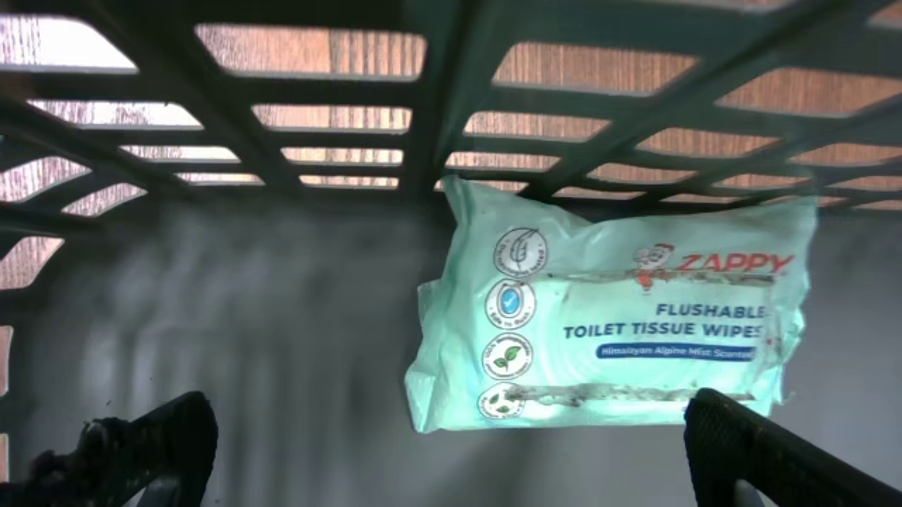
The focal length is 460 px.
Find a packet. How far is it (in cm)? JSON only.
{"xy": [589, 318], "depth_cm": 12.9}
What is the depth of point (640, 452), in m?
0.169
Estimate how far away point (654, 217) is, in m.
0.126
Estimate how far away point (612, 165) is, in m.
0.108
